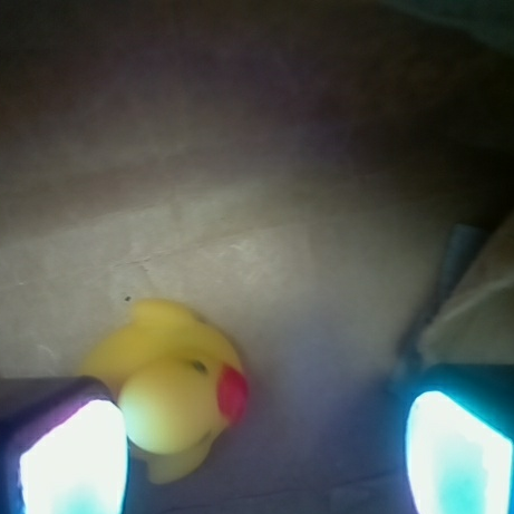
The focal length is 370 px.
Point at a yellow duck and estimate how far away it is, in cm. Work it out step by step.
Position in the image: (173, 374)
Edges: (131, 321), (211, 444)
Size in the image = √((211 - 131)² + (444 - 321)²) = 147 px
True size ≈ 3.3 cm
Depth = focal length × true size / size in the image = 370 × 3.3 / 147 = 8.3 cm
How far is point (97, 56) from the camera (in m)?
0.067
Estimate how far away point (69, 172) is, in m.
0.082
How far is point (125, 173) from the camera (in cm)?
8.4
